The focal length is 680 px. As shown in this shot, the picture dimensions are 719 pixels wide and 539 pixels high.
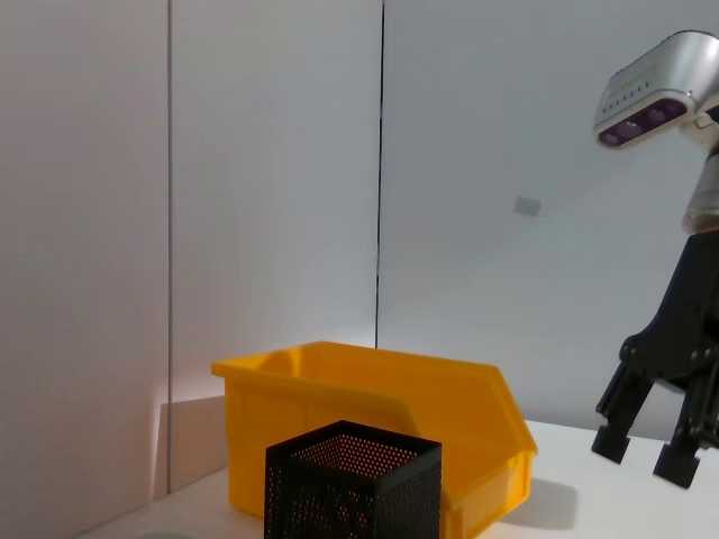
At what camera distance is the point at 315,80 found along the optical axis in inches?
30.14

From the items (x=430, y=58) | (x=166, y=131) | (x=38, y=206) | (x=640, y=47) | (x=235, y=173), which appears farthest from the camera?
(x=430, y=58)

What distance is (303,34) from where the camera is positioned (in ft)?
2.432

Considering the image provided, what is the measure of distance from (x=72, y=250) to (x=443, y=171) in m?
0.529

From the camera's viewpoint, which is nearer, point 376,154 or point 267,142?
point 267,142

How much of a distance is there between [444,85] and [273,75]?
283mm

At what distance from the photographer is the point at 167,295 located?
1.893 feet

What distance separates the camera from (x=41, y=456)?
477mm

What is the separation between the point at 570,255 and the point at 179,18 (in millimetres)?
521

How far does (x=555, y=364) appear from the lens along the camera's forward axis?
84.5 centimetres

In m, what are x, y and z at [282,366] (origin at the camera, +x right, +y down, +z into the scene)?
(-0.061, 0.083, 0.602)

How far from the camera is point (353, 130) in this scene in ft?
2.809

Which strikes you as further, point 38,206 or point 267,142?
point 267,142

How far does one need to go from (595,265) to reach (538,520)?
1.224 feet

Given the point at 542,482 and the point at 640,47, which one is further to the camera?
the point at 640,47

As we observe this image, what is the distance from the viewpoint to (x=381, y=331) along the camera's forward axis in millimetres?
943

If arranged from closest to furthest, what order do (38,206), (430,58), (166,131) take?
(38,206), (166,131), (430,58)

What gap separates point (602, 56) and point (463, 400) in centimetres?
48.0

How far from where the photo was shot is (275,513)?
36.7cm

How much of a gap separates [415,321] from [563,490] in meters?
0.353

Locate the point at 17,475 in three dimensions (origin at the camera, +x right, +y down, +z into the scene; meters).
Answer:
(-0.223, 0.136, 0.461)

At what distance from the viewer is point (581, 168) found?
82.3 centimetres

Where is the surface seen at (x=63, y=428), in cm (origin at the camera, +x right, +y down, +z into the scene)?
(-20.5, 11.1, 49.2)
